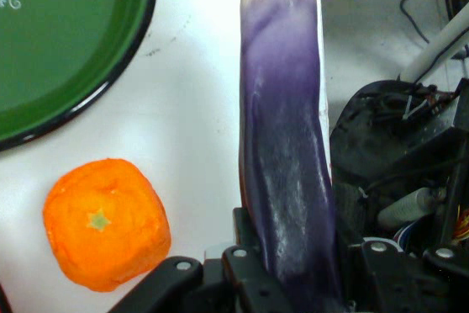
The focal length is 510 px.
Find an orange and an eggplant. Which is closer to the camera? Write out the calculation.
Orange: pixel (106, 223), depth ≈ 22.5 cm
Eggplant: pixel (287, 167), depth ≈ 17.1 cm
Comparison: 17.1 < 22.5
Closer to the camera: eggplant
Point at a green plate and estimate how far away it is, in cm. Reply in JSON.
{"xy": [30, 67], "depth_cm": 28.9}
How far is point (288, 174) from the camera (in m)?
0.171
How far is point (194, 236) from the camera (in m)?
0.277
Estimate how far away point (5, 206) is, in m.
0.273
